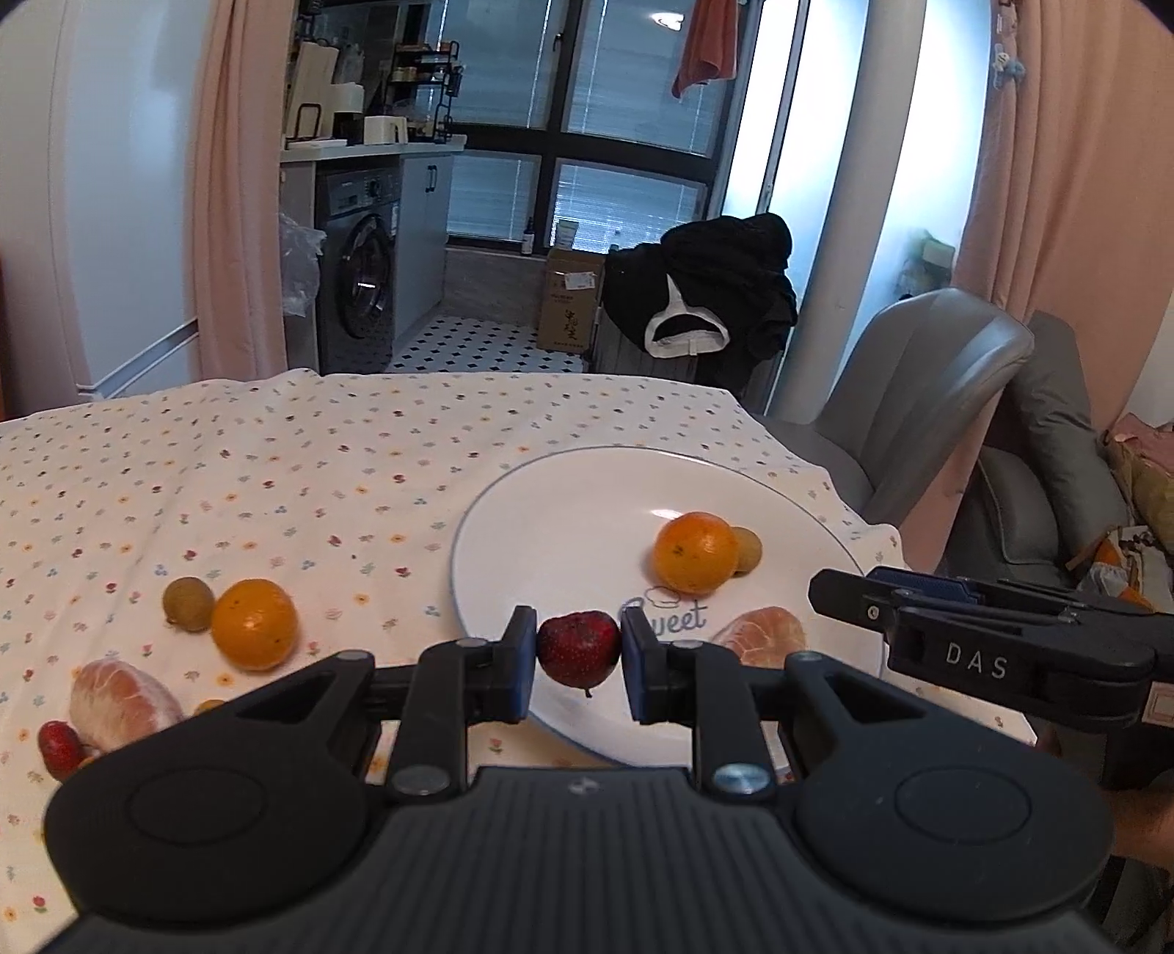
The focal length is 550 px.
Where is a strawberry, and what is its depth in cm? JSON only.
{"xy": [578, 648], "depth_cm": 13.4}
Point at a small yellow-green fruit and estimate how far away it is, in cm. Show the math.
Location: (747, 549)
Edges: (746, 528), (748, 572)
Size in the image = sqrt((748 - 746)**2 + (572 - 528)**2) = 44 px
Physical size ~ 2.4 cm
Distance from the camera = focal length * physical size / size in the image = 550 * 2.4 / 44 = 30.0 cm
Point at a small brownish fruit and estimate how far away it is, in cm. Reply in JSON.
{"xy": [188, 604], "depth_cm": 19.9}
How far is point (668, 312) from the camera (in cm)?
110.6
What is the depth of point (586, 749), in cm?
16.5
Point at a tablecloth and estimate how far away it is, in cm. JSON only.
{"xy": [294, 470], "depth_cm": 31.7}
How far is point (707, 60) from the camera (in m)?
1.428
